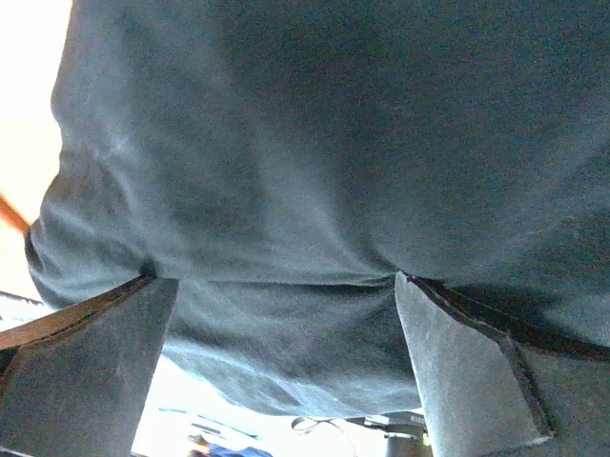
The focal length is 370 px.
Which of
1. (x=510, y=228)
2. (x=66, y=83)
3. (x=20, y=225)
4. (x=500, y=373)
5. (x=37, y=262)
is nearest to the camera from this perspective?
(x=500, y=373)

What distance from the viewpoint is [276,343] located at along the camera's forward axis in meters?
0.158

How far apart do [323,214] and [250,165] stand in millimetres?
25

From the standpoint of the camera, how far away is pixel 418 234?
10.2cm

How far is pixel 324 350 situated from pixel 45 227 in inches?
5.22

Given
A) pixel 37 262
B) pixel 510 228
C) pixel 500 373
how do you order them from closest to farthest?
pixel 500 373 < pixel 510 228 < pixel 37 262

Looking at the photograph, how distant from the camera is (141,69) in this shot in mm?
97

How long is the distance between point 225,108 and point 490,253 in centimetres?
8.1

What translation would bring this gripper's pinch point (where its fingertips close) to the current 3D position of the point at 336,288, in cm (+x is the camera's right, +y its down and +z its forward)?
(1.9, 0.4, -1.3)

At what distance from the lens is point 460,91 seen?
81mm

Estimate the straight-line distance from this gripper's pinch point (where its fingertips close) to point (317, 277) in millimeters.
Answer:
27

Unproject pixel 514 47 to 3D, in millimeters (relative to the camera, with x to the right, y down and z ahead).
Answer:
(43, -36, 73)

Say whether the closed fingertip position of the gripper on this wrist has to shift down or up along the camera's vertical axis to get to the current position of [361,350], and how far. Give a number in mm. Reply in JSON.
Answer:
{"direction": "down", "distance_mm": 29}

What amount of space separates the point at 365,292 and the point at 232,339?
0.068 m

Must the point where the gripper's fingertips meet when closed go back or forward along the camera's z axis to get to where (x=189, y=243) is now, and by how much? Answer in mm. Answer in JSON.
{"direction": "back", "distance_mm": 24}

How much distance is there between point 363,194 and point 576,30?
0.178ft

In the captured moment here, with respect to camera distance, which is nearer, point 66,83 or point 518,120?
point 518,120

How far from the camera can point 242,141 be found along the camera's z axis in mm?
100

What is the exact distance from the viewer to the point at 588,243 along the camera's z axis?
90 millimetres

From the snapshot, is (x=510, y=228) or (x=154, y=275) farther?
(x=154, y=275)

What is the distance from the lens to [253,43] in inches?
3.31

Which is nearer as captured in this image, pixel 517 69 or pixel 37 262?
pixel 517 69

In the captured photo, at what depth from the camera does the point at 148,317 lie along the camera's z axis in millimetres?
122

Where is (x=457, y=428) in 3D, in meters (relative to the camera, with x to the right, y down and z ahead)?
(0.040, 0.052, 0.094)

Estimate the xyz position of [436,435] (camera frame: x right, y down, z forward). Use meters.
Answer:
(0.040, 0.063, 0.109)

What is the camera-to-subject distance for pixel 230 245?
0.401ft

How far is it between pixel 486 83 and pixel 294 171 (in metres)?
0.050
